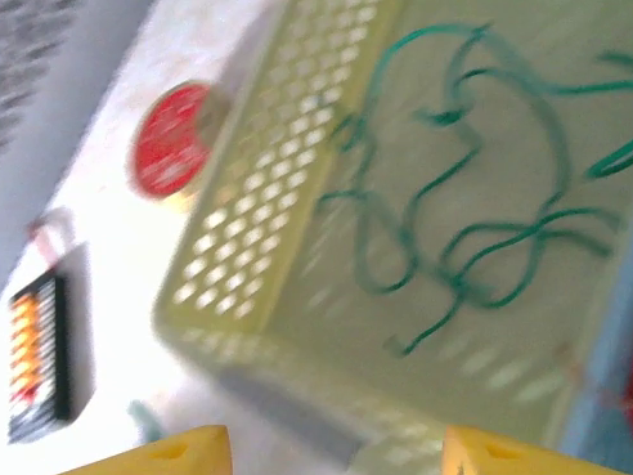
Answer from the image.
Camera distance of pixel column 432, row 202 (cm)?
about 29.3 centimeters
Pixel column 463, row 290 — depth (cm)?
about 26.6 centimeters
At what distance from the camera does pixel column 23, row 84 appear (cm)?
about 55.0 centimeters
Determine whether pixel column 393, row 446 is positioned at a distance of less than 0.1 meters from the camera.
no
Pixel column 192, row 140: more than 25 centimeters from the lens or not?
yes
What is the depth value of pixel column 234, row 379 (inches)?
about 9.1 inches
